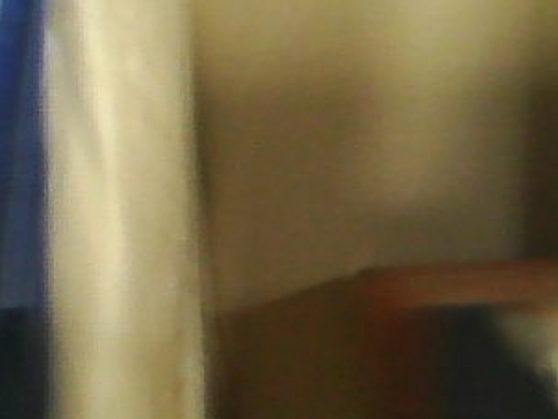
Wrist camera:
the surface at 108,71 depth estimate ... 0.119 m.
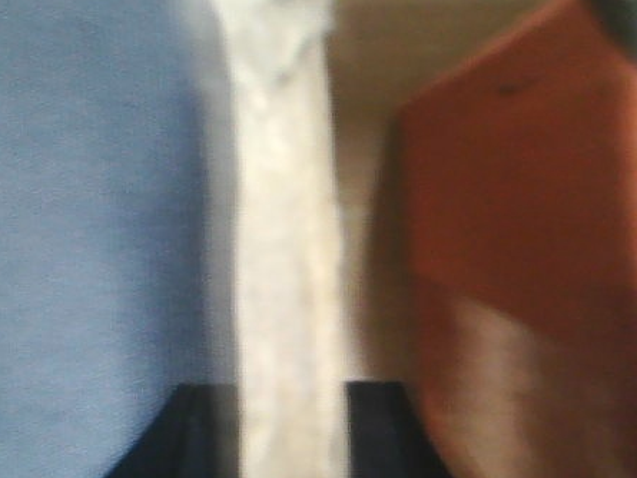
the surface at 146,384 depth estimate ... 0.248 m.
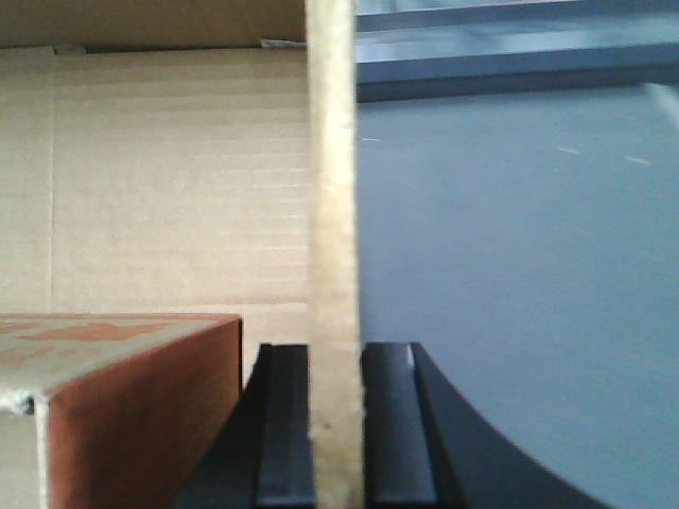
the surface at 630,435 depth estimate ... 0.483 m.
